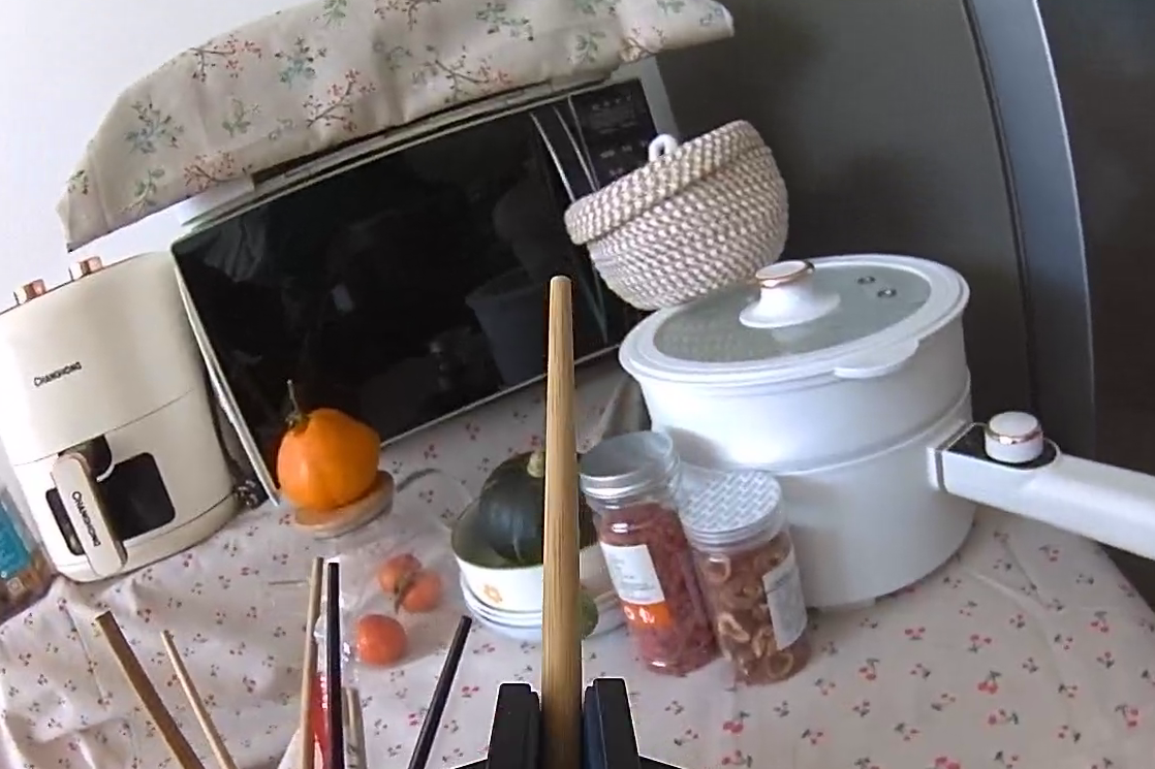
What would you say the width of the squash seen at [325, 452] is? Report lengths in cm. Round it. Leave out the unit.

8

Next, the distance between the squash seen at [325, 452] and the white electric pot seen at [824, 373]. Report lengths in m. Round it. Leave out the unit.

0.35

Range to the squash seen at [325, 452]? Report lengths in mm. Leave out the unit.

537

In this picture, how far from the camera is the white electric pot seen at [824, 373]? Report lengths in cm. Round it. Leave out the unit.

38

